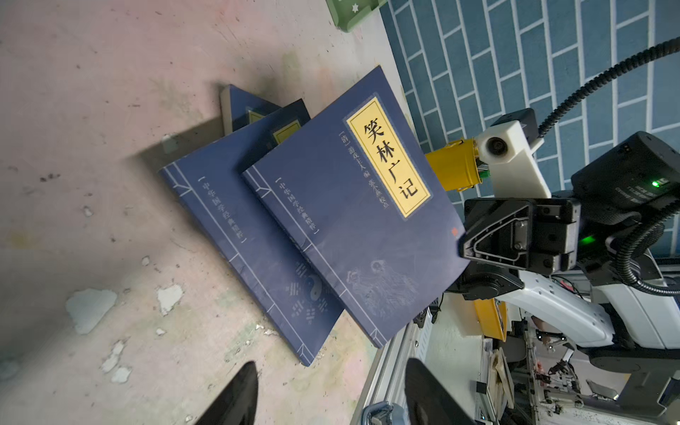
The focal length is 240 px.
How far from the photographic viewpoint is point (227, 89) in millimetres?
184

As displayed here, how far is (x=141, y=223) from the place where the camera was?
0.14 meters

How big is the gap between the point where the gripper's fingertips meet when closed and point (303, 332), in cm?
12.6

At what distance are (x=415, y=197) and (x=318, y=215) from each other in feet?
0.29

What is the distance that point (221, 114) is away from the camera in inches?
7.62

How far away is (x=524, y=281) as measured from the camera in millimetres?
363

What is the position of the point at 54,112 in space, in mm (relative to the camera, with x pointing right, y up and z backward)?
(-142, 59, -123)

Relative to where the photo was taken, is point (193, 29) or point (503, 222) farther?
point (503, 222)

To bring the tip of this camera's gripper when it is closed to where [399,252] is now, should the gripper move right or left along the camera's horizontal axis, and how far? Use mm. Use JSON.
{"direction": "right", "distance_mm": 60}

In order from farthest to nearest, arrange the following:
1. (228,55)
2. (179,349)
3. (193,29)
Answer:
(228,55), (193,29), (179,349)

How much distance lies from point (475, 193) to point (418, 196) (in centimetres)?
55.7

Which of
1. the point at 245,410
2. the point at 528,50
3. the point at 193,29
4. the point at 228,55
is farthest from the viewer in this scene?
the point at 528,50

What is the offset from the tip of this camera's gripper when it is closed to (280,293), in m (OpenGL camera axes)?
(-0.041, 0.004, -0.102)

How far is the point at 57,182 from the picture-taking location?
0.12 m

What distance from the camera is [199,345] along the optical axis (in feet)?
0.53

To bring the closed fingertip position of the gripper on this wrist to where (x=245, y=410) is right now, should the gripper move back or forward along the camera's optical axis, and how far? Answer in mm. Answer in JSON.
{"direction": "back", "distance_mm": 18}

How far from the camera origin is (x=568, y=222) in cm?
21.6

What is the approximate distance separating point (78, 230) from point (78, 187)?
21 millimetres

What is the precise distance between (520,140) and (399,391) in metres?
0.34

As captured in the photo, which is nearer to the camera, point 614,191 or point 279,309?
point 279,309

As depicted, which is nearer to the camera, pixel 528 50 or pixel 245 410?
pixel 245 410

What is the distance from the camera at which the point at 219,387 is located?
16.7 centimetres

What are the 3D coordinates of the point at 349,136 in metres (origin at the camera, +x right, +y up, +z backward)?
(0.015, 0.070, -0.187)

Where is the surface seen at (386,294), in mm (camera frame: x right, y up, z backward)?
(48, -50, -206)

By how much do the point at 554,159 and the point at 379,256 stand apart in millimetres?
596

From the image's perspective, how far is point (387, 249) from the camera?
20.4cm

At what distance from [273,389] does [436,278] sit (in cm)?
16.8
